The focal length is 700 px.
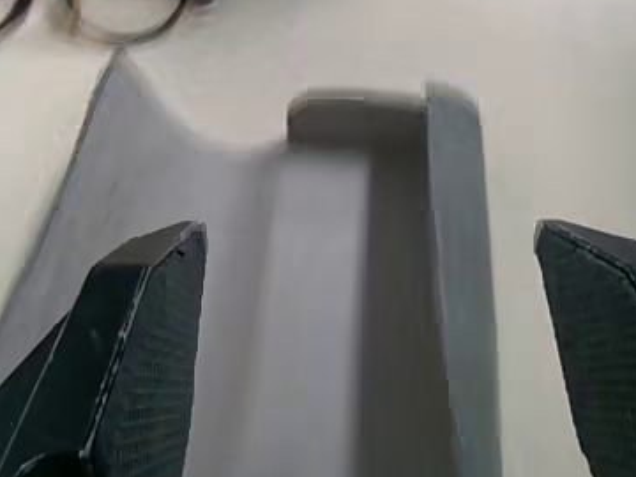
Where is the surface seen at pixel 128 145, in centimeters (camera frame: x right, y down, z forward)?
(-5.7, -2.8, 20.7)

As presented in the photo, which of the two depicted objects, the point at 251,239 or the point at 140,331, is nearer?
the point at 140,331

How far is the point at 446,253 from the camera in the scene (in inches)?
6.62

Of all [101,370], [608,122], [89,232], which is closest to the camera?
[101,370]

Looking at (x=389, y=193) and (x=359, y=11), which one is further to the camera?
(x=359, y=11)

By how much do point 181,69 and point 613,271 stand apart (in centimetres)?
21.5

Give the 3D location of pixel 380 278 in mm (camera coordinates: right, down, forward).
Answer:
(18, 11, 201)

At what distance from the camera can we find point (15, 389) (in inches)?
2.62

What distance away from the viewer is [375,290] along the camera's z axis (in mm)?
199

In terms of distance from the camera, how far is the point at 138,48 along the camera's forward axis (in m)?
0.273

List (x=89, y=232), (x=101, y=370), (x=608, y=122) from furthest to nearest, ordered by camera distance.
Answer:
1. (x=608, y=122)
2. (x=89, y=232)
3. (x=101, y=370)

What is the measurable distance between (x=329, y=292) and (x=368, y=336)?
1.8 centimetres

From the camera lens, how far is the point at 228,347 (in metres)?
0.194

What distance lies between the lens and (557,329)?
0.330 ft

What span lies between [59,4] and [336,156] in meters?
0.155

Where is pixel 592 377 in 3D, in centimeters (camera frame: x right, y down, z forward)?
(3.4, 1.7, 8.7)

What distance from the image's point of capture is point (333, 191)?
22.0cm

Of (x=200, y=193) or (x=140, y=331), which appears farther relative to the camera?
(x=200, y=193)

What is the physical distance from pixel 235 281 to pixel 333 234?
3.2cm

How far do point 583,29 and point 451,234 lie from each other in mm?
137

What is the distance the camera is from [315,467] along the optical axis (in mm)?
174

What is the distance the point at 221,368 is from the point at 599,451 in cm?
12.1

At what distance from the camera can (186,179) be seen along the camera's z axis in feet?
0.753
